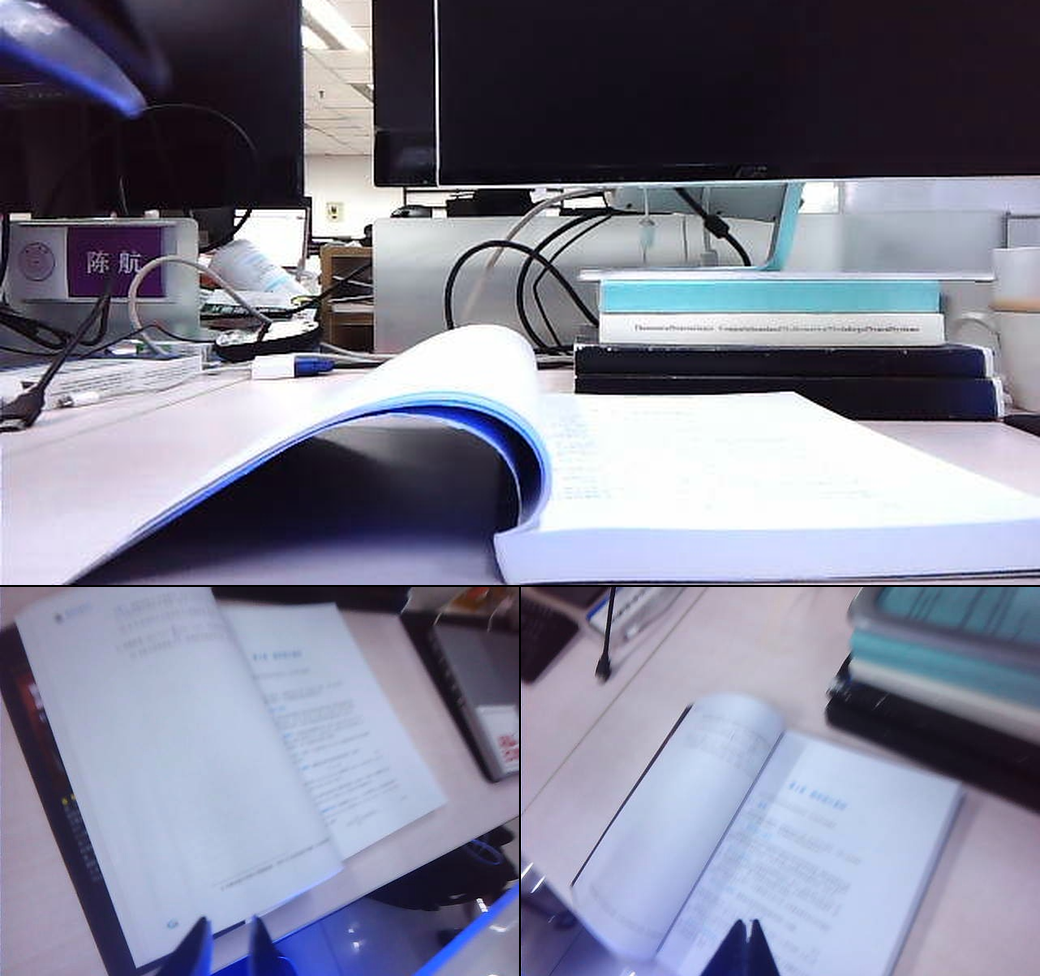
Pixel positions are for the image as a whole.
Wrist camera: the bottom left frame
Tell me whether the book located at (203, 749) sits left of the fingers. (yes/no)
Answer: yes
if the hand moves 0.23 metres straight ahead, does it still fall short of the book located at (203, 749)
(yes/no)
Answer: no
